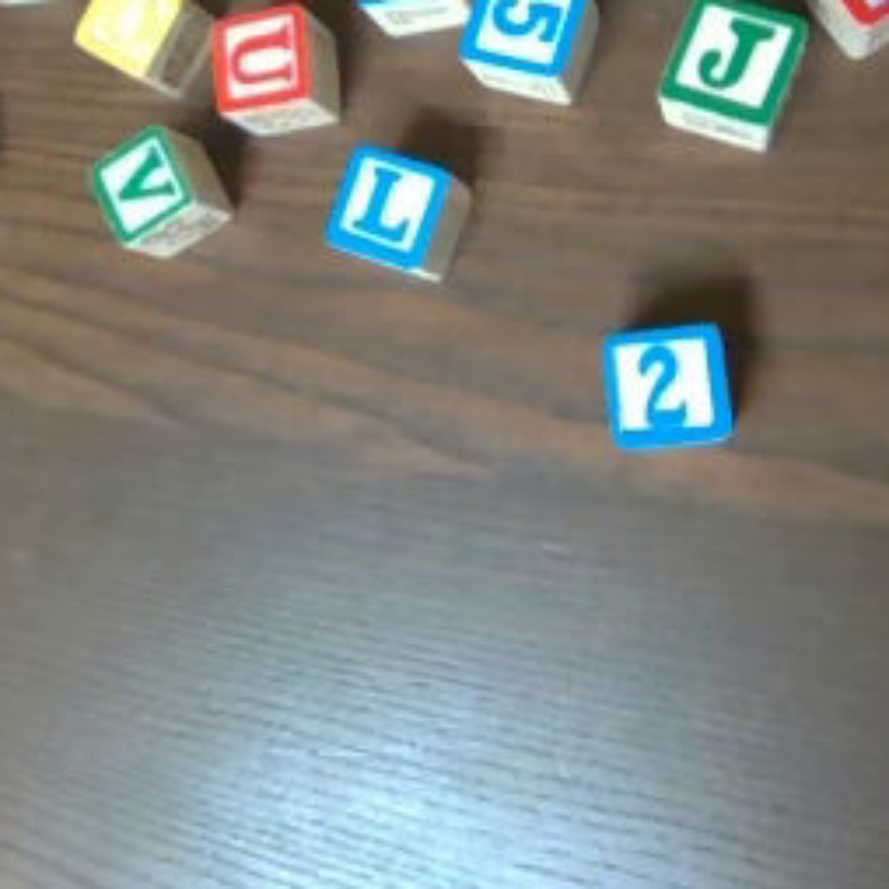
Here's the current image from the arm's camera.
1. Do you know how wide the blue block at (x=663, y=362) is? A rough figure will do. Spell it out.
twenty-nine millimetres
